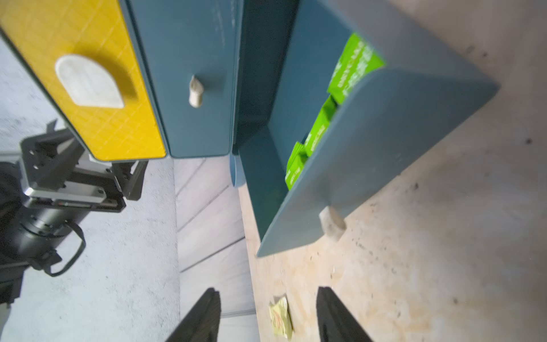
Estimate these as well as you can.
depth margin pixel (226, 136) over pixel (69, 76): 9.7 cm
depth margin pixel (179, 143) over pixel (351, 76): 9.0 cm
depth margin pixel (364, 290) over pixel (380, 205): 2.0 cm
